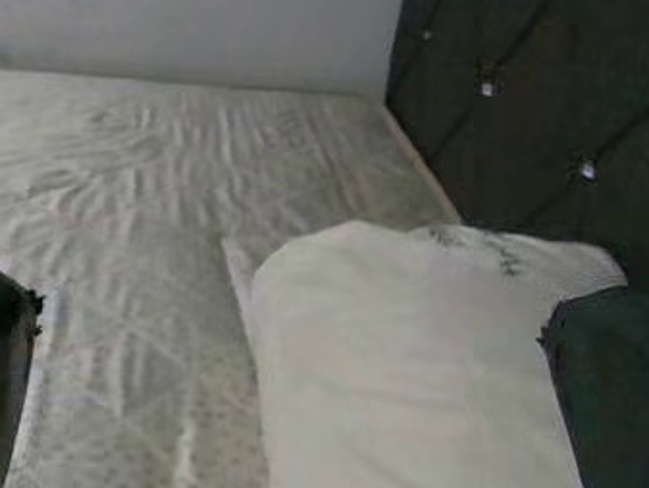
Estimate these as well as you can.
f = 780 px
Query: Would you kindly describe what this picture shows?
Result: A white pillow lies on a bed with a wrinkled, pale patterned cover, next to a dark tufted headboard with shiny buttons and a plain light wall.
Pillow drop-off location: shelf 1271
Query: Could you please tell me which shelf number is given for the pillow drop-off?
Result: Shelf 1271
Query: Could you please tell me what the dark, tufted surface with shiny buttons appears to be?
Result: A padded headboard
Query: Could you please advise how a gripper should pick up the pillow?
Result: Pinch an edge and lift gently
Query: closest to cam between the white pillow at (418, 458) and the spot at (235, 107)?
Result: white pillow at (418, 458)
